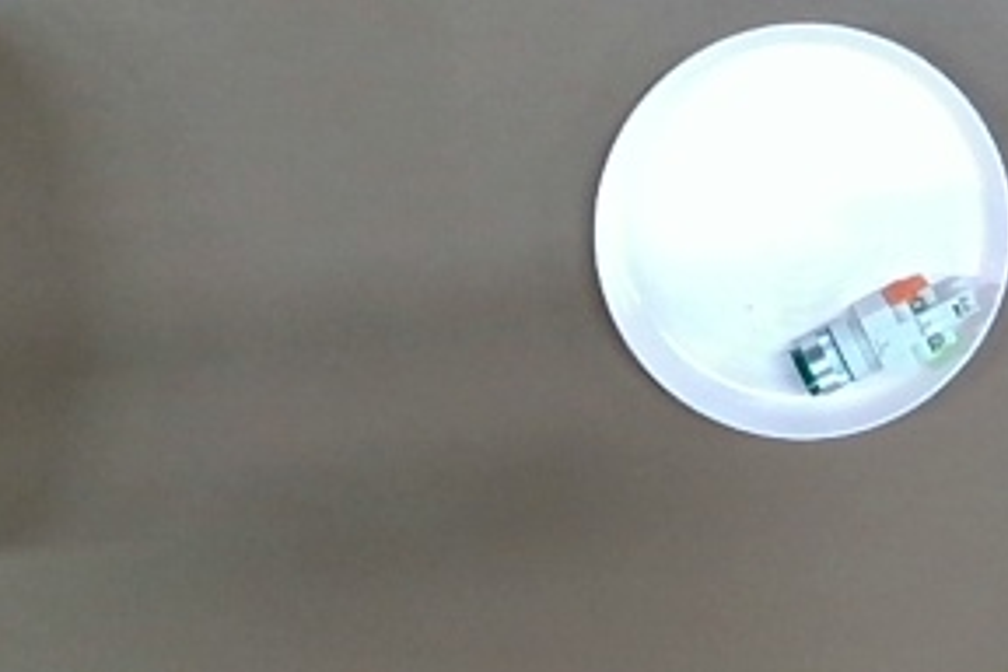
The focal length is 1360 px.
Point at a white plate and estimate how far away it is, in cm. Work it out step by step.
Position in the image: (806, 166)
Opposite edges: (805, 26), (805, 439)
Span in the image = 439 - 26 = 413 px
Physical span ≈ 18.5 cm
Depth = focal length * physical span / span in the image = 1360 * 18.5 / 413 = 60.9 cm
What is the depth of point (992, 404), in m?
0.62
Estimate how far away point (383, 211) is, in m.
0.62
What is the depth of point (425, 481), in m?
0.63
